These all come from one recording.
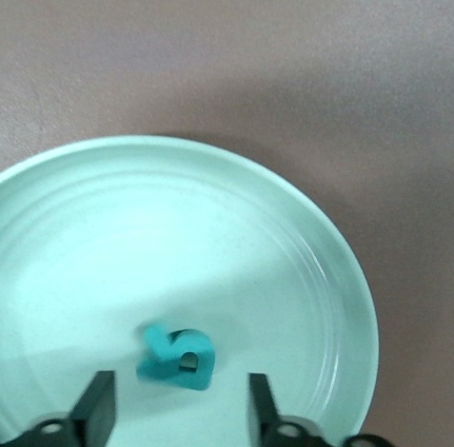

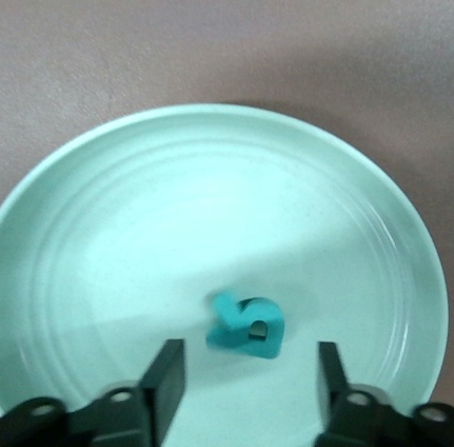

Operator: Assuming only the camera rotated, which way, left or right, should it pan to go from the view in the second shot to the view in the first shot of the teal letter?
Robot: right
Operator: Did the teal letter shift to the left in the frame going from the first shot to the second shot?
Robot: no
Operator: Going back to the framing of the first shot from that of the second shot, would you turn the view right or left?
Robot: right
